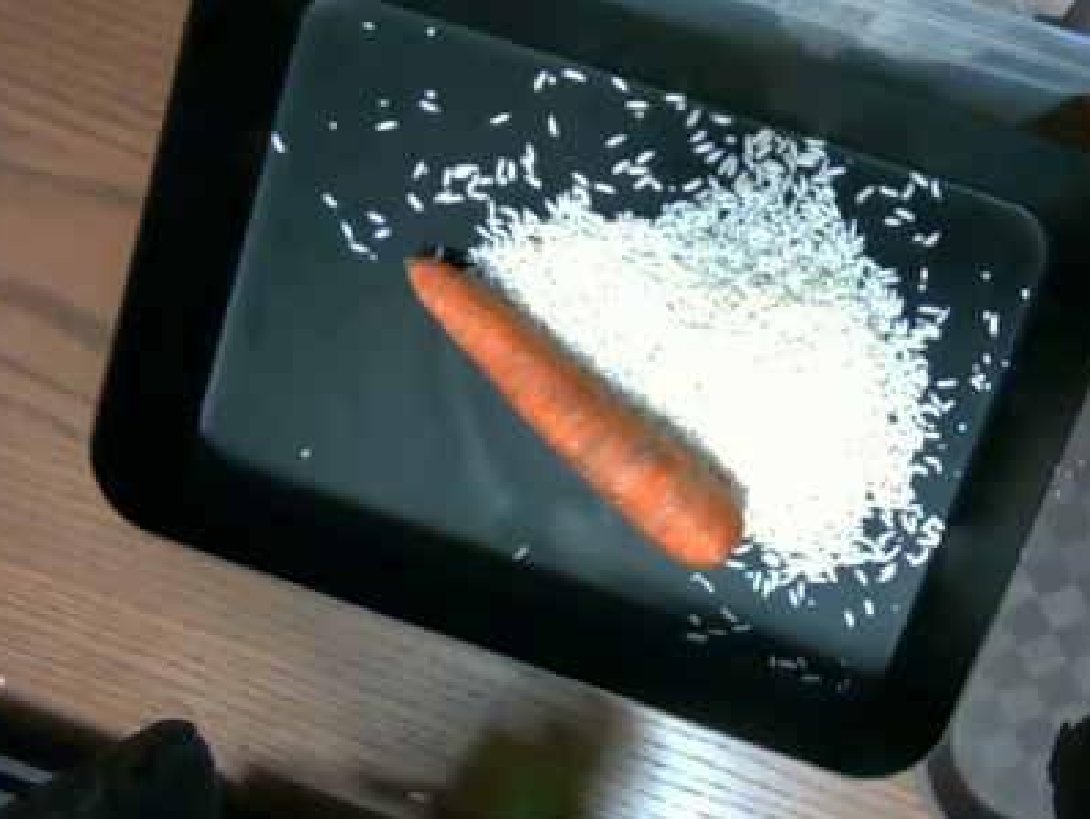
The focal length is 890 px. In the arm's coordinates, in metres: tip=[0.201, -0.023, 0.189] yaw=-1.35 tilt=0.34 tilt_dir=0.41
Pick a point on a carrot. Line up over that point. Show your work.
Carrot: pixel (636, 464)
Going straight down, the gripper lands at: (664, 496)
Error right in the picture ≈ -0.008 m
Error up in the picture ≈ 0.010 m
Picture right, in the arm's axes = (cos(yaw), sin(yaw)) = (cos(-1.35), sin(-1.35)) = (0.219, -0.976)
Picture up, in the arm's axes = (-sin(yaw), cos(yaw)) = (0.976, 0.219)
Move = error right × picture right + error up × picture up = -0.008 × (0.219, -0.976) + 0.010 × (0.976, 0.219) = (0.008, 0.010) m
New position = tip + move = (0.201, -0.023) + (0.008, 0.010) = (0.209, -0.013) m
Length of the move = √(0.008² + 0.010²) = 0.013 m
Lined up to begin with (within 0.02 m)? 0.013 < 0.02, so yes
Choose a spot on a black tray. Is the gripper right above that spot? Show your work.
Black tray: pixel (357, 519)
Going straight down, the gripper lands at: (664, 496)
Error right in the picture ≈ -0.105 m
Error up in the picture ≈ -0.014 m
Picture right, in the arm's axes = (cos(yaw), sin(yaw)) = (cos(-1.35), sin(-1.35)) = (0.219, -0.976)
Picture up, in the arm's axes = (-sin(yaw), cos(yaw)) = (0.976, 0.219)
Move = error right × picture right + error up × picture up = -0.105 × (0.219, -0.976) + (-0.014) × (0.976, 0.219) = (-0.037, 0.099) m
New position = tip + move = (0.201, -0.023) + (-0.037, 0.099) = (0.164, 0.076) m
Length of the move = √((-0.037)² + 0.099²) = 0.106 m
Lined up (within 0.02 m)? 0.106 ≥ 0.02, so no
